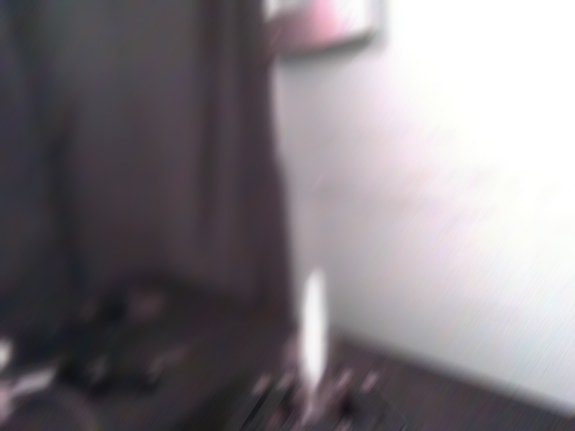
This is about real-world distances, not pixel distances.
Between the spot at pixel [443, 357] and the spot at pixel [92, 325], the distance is 0.699 metres.
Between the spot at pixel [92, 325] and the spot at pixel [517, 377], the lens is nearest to the spot at pixel [92, 325].
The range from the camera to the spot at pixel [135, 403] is 0.403 metres.
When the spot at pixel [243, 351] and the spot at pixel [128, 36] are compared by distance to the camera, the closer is the spot at pixel [243, 351].
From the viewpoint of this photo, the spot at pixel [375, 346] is 0.485 metres away.
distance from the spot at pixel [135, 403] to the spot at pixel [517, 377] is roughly 0.678 metres
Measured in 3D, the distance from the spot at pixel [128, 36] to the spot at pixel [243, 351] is 0.647 metres.
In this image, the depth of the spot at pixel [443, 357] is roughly 0.753 metres.
